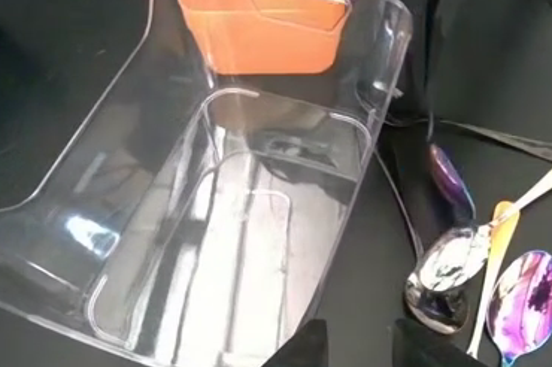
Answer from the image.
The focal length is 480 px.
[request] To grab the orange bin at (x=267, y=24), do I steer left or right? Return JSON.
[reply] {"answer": "left"}
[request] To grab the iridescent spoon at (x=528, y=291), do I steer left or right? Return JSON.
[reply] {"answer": "right"}
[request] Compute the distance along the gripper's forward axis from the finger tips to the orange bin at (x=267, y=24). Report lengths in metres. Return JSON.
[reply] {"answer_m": 0.311}
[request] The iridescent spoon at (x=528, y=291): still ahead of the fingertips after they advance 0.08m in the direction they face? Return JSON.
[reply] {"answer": true}
